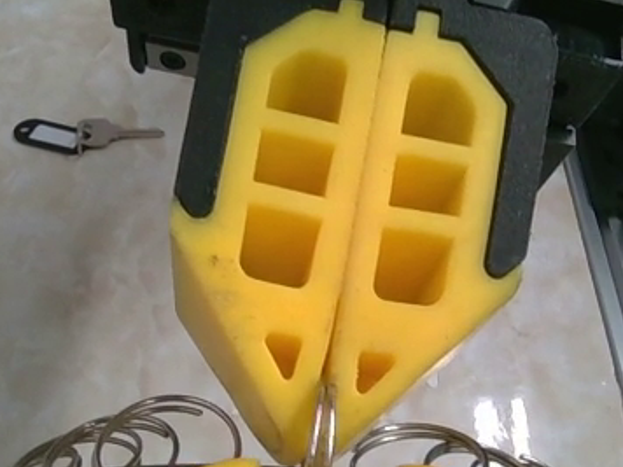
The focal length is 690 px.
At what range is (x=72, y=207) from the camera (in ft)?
1.299

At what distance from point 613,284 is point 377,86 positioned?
342 mm

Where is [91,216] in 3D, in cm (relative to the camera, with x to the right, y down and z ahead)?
(-12.5, -1.0, 39.3)

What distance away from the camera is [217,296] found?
0.311 ft

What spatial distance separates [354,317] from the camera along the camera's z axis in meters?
0.096

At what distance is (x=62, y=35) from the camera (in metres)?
0.493

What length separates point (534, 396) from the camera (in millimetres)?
345

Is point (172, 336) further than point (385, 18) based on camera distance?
Yes

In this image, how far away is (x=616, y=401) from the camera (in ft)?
1.136

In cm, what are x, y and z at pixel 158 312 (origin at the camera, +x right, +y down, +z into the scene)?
(-7.9, 4.1, 35.7)

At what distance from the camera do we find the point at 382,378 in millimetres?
96

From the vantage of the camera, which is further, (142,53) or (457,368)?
(457,368)

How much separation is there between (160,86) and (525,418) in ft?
1.019

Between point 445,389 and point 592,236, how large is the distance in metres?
0.149

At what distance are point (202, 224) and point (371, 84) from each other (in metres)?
0.032

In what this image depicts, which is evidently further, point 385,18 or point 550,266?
point 550,266

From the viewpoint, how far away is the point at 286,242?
103 millimetres

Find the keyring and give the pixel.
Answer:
[128,460]
